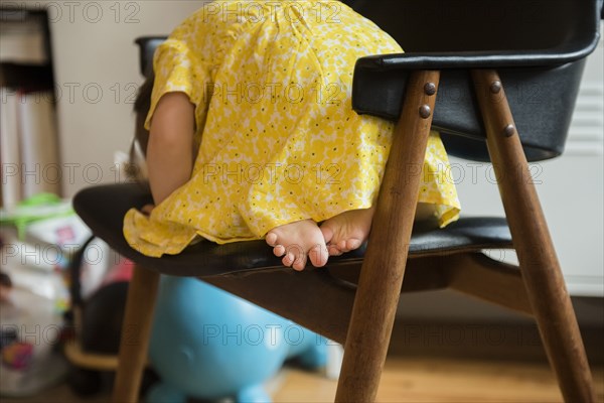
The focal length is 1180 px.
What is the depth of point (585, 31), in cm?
116.6
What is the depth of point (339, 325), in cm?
108.4
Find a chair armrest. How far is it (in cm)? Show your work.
Position in the image: (474, 59)
Edge pixels: (355, 65), (595, 47)
Size in pixels = √((595 - 355)² + (65 - 47)²) = 241 px
Physical size ≈ 21.0 cm
Depth = focal length · physical size / size in pixels = 1180 · 21.0 / 241 = 102.8 cm
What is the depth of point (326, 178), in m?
1.071
